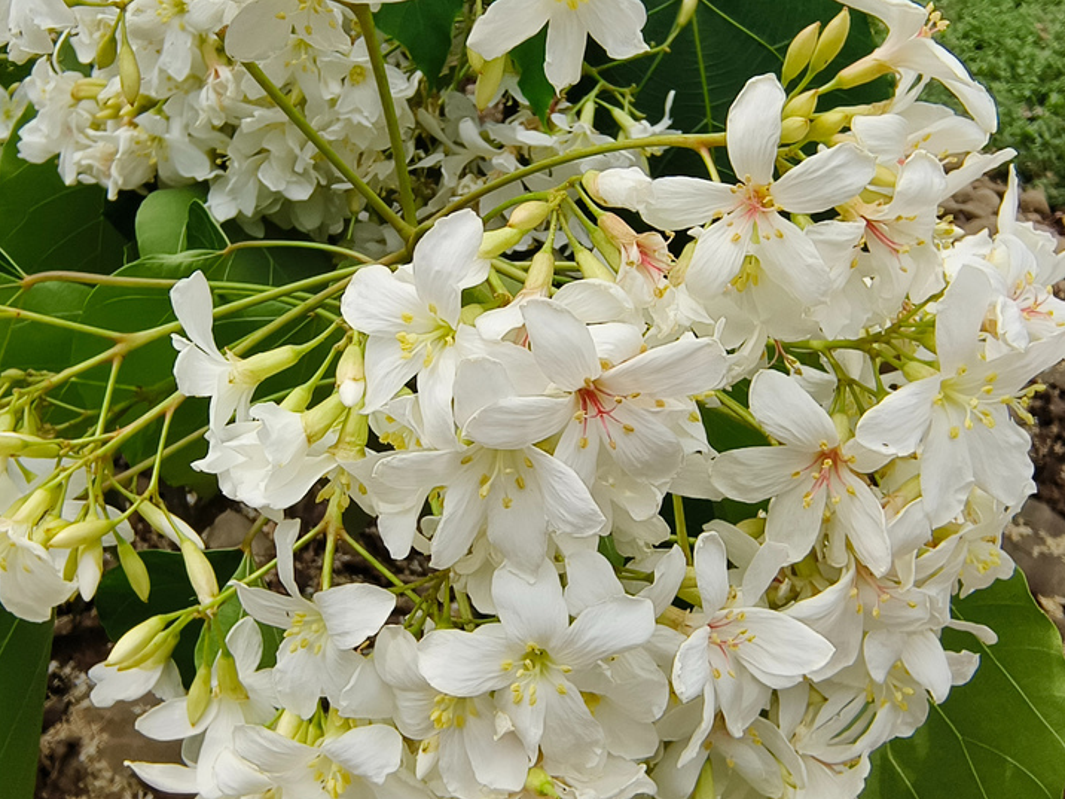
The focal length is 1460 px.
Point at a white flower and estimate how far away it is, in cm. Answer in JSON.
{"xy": [759, 201], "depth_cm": 28.9}
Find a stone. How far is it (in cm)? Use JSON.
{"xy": [1052, 551], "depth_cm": 88.0}
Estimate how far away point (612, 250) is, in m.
0.31
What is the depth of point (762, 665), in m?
0.30
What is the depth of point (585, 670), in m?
0.29
